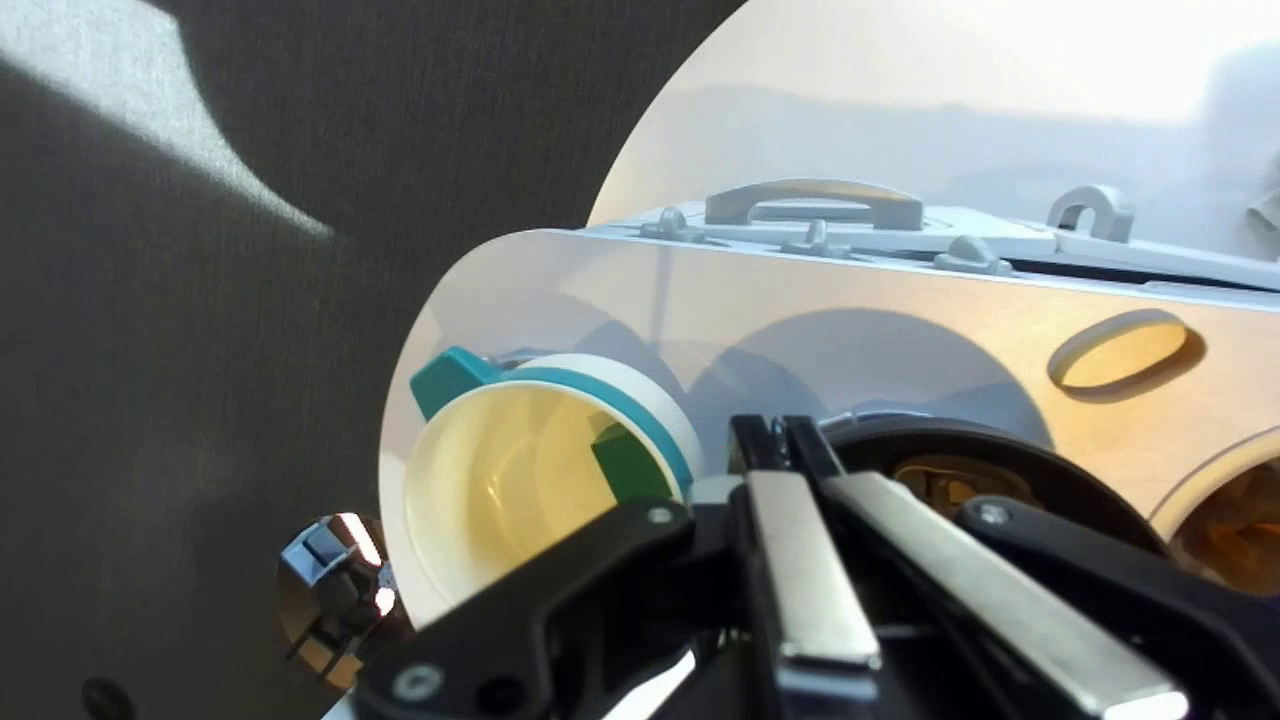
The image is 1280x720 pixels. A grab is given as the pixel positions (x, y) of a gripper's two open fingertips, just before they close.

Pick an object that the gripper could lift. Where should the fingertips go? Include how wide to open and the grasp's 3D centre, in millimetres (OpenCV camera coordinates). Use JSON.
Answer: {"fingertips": [[1122, 356], [1148, 410]], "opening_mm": 26, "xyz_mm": [202, 8, 301]}

